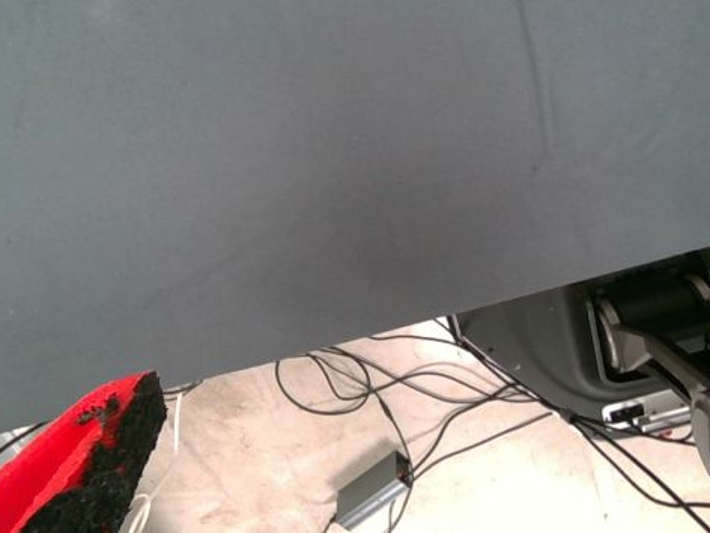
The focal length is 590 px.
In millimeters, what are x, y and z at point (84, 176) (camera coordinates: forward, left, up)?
(293, 130, 43)

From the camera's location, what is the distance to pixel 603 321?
0.98 m

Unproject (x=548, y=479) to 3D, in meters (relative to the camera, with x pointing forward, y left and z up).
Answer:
(1.650, -0.557, -0.614)

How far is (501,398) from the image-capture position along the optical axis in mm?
1537

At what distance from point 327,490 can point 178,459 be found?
432 mm

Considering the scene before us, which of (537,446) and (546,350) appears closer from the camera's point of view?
(546,350)

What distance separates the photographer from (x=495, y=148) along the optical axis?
0.28 meters

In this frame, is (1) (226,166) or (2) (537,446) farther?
(2) (537,446)

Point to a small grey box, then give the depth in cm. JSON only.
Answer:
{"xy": [372, 488], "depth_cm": 162.3}

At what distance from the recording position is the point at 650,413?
1065 millimetres

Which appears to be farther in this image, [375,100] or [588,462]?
[588,462]

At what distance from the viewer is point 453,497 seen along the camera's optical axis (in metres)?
1.69

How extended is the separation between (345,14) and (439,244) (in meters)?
0.12

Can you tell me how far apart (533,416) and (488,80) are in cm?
144.1

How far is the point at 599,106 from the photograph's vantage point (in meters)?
0.27

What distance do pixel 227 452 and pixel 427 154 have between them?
5.122 feet

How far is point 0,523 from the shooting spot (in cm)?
7.0

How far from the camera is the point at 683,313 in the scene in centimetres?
90.1
